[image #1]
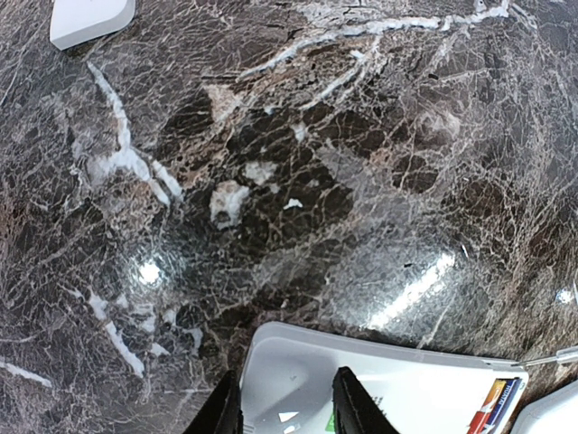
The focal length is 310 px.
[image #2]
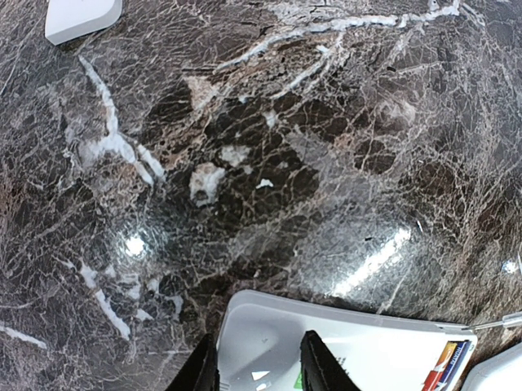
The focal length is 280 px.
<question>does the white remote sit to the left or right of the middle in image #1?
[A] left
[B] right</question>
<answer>[A]</answer>
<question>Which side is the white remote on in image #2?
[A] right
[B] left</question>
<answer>[B]</answer>
